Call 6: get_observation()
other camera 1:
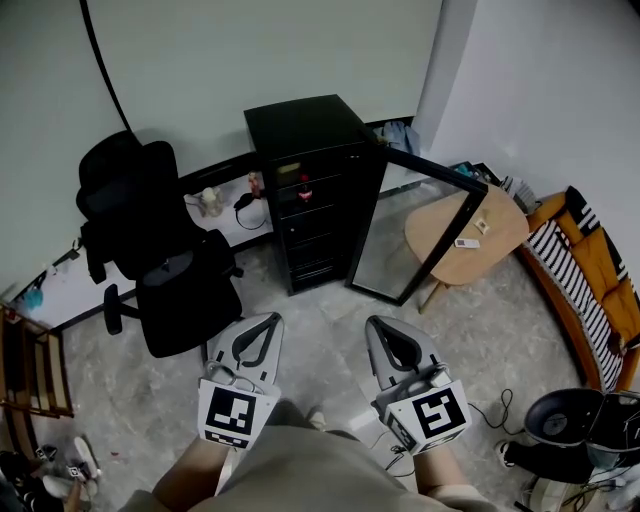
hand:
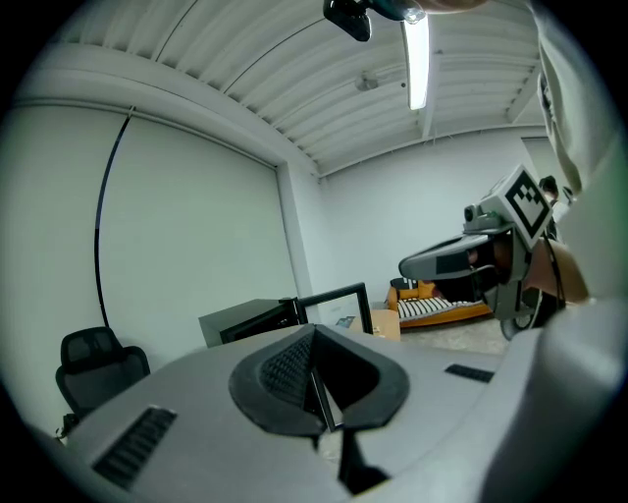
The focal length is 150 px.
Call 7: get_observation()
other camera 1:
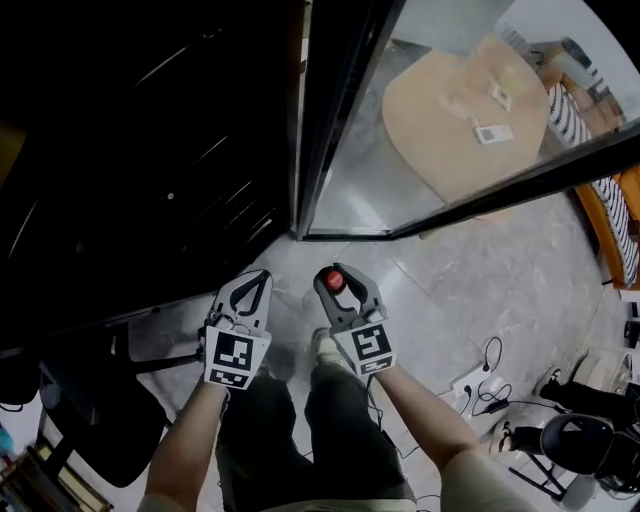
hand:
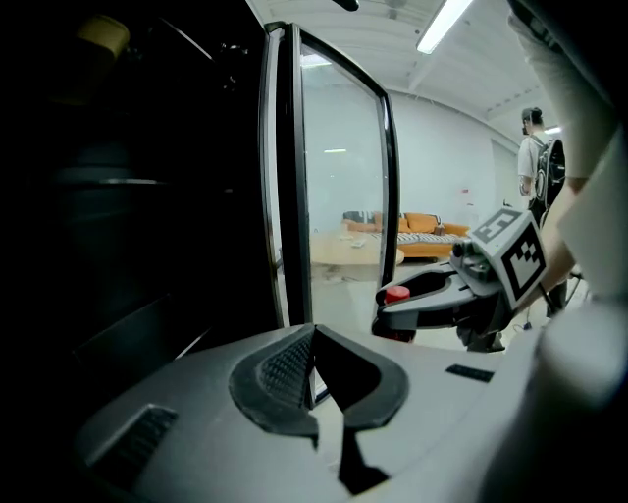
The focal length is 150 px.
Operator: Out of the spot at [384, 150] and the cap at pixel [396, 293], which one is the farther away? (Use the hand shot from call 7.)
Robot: The spot at [384, 150], by depth.
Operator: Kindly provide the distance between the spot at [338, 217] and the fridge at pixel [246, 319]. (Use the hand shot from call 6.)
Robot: It comes to 2.41 m.
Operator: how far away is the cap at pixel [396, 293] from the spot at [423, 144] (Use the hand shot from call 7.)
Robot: My estimate is 2.96 m.
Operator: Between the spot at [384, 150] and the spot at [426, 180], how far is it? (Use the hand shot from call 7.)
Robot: 2.39 m or so.
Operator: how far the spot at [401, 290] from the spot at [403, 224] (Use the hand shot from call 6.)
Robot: About 1.06 m apart.
